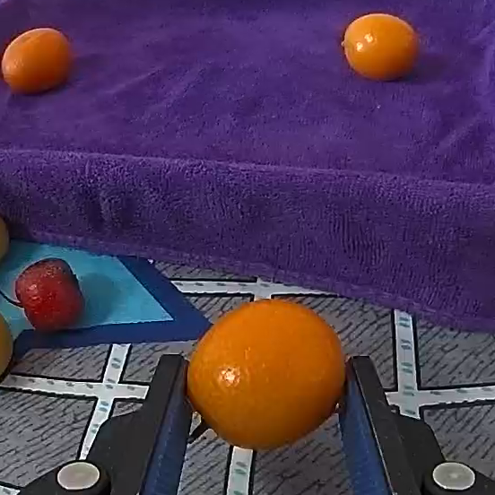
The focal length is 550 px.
the smaller orange width estimate:
1.2 inches.
the smaller orange depth value:
4.0 inches.
